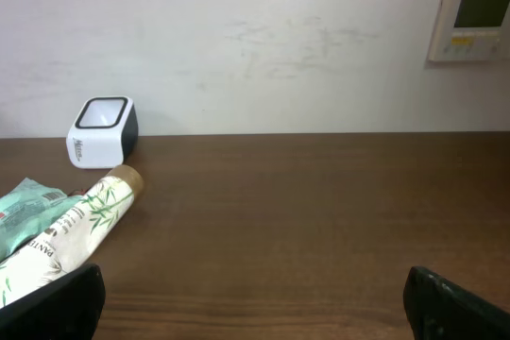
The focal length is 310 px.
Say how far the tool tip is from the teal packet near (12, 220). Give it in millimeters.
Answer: 314
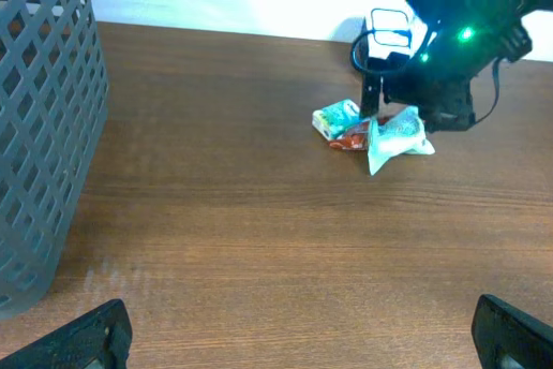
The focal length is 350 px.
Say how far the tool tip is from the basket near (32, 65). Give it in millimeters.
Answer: 315
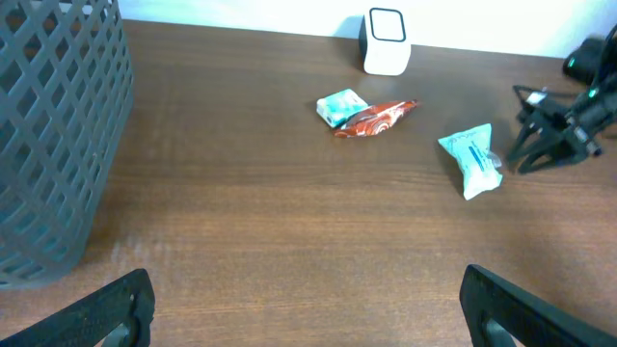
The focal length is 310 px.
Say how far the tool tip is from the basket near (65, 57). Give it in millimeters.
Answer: 316
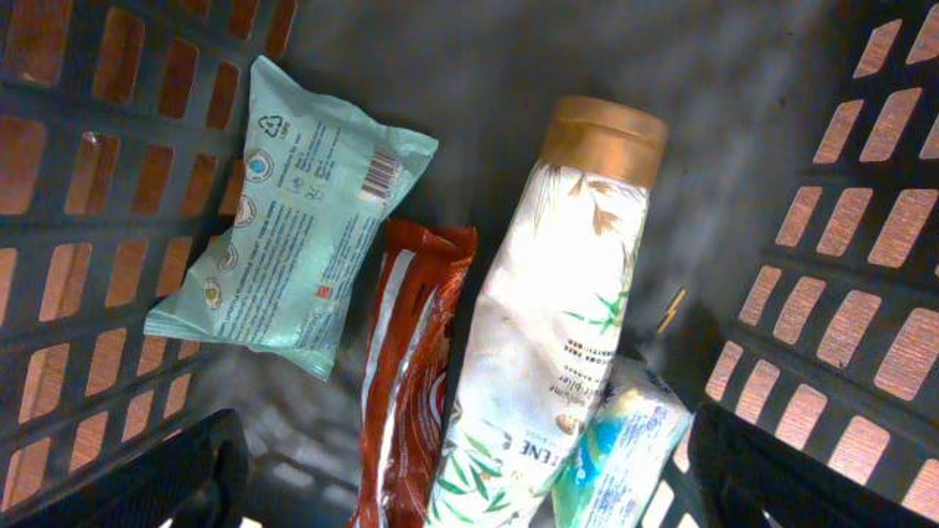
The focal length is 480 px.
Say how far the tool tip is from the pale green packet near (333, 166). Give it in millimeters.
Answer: 139
